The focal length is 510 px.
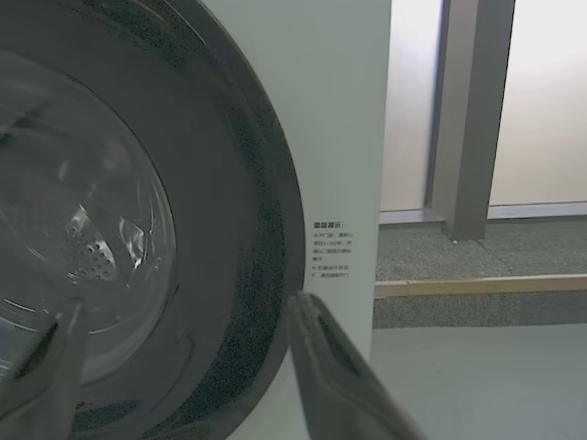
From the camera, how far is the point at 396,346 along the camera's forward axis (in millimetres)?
1121

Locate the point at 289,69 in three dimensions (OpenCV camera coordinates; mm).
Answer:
(-4, -104, 356)

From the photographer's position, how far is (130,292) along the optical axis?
43.2 cm

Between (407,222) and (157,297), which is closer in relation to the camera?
(157,297)

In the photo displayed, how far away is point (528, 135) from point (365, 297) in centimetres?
112.9

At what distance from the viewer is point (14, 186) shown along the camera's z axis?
1.344 feet

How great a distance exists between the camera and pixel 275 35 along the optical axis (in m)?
0.349

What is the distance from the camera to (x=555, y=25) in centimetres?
128.3

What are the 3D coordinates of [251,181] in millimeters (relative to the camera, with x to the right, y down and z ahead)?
(-29, -26, 341)

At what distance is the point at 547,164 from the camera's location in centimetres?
141.8

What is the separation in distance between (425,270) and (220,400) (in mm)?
875

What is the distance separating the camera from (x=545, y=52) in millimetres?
1305

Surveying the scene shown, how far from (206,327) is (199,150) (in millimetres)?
138

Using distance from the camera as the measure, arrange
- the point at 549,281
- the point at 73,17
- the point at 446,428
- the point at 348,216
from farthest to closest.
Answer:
the point at 549,281 → the point at 446,428 → the point at 348,216 → the point at 73,17

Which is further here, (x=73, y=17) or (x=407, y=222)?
(x=407, y=222)

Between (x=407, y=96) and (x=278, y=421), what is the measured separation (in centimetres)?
107.3

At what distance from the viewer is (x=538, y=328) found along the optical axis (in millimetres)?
1190

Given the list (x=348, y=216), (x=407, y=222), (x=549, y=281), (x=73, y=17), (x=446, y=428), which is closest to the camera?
(x=73, y=17)

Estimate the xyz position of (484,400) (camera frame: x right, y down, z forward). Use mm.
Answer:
(330, 320, 959)

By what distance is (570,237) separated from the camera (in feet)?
4.456

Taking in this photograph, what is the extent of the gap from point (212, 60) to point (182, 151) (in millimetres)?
67

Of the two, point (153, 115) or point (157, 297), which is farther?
point (157, 297)

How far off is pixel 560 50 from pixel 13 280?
4.282 feet
